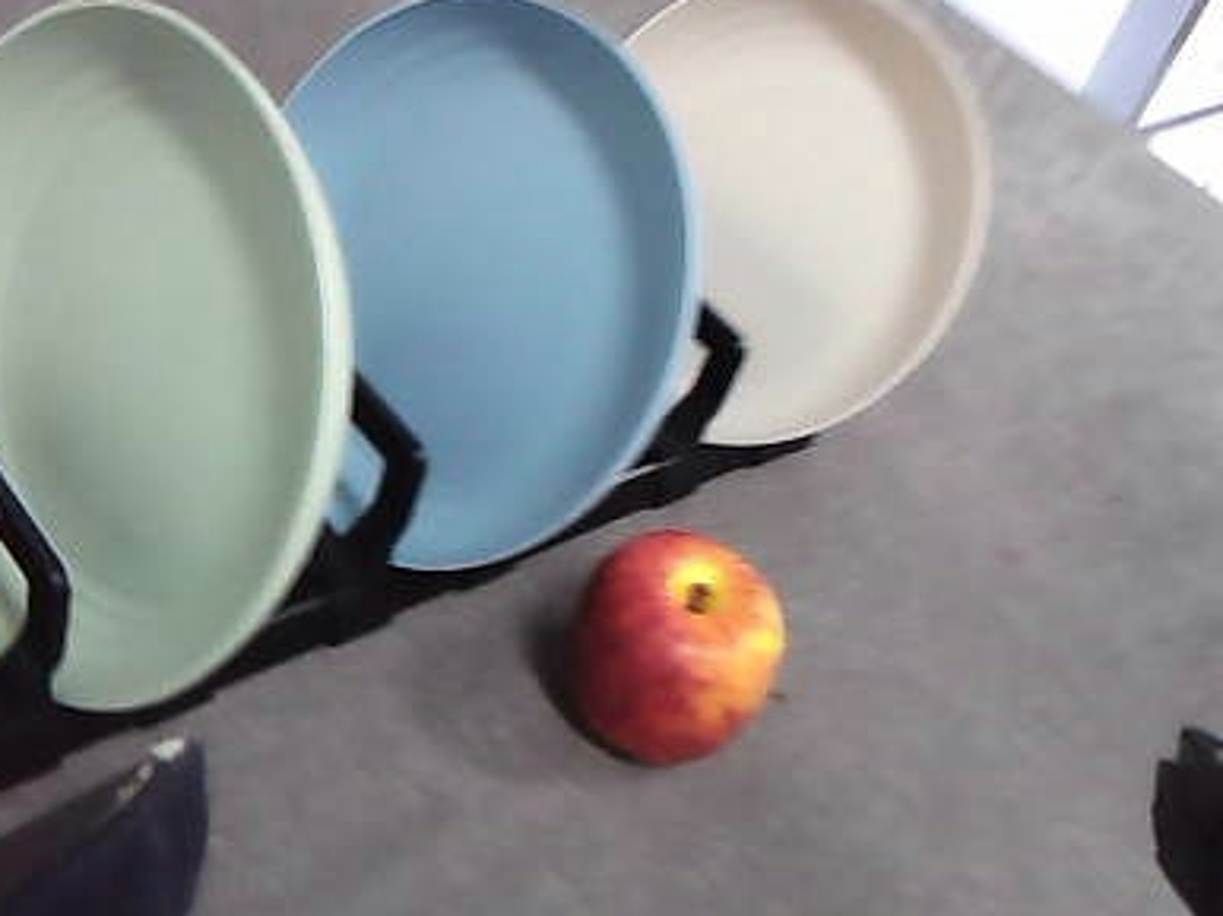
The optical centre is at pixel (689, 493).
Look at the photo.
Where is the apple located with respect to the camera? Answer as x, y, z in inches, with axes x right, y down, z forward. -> (-0.2, 1.9, 18.2)
